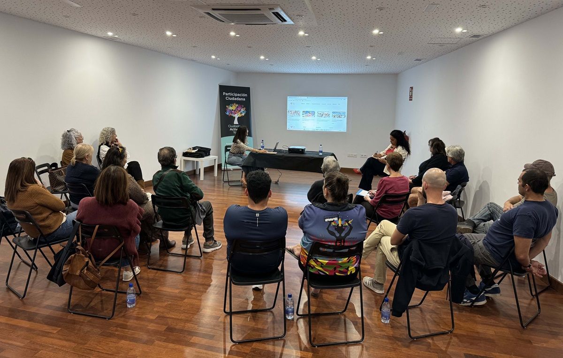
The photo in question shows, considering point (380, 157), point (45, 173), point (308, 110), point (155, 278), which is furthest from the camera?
point (308, 110)

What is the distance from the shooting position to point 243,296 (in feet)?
11.4

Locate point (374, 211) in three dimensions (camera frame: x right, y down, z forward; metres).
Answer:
(1.17, 0.41, 4.70)

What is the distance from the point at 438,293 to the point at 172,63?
765 centimetres

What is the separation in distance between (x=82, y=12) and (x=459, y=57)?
5.94m

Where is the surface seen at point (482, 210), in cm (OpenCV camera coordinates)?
(232, 37, 433)

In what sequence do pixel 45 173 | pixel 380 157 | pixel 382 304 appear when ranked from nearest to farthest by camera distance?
pixel 382 304 → pixel 45 173 → pixel 380 157

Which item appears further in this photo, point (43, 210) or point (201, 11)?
point (201, 11)

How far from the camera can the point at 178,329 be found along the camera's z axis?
9.64ft

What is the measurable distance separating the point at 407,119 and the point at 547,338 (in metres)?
7.49

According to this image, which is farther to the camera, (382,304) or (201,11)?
(201,11)

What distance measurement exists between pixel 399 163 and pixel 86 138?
17.5 ft

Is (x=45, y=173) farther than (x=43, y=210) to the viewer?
Yes

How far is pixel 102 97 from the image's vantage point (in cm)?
693

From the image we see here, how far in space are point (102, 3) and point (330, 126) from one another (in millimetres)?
8281

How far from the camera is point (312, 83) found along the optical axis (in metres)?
11.8

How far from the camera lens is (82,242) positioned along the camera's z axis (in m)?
3.39

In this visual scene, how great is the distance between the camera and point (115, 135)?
22.0 feet

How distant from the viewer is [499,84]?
514 centimetres

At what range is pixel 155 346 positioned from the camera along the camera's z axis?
8.88ft

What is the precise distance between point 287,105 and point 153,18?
24.0ft

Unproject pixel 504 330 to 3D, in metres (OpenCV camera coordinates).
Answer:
(1.80, 1.22, 3.04)

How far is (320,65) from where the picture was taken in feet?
30.7
